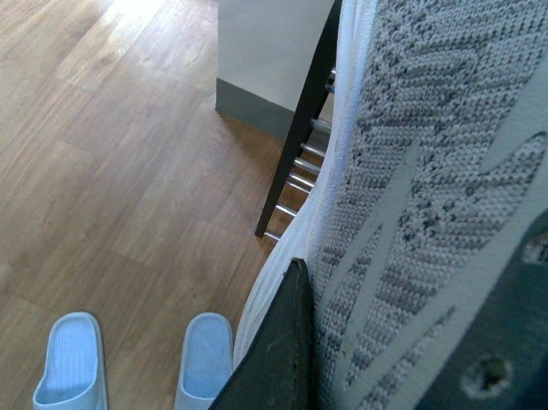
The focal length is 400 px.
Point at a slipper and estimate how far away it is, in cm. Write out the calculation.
Location: (71, 390)
Edges: (45, 366), (104, 366)
Apparent size = 104 − 45 = 59 px
True size ≈ 8.0 cm
Depth = focal length × true size ÷ apparent size = 400 × 8.0 ÷ 59 = 54.2 cm
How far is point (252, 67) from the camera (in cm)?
63.7
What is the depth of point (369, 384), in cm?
6.0
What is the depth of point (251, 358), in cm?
6.6
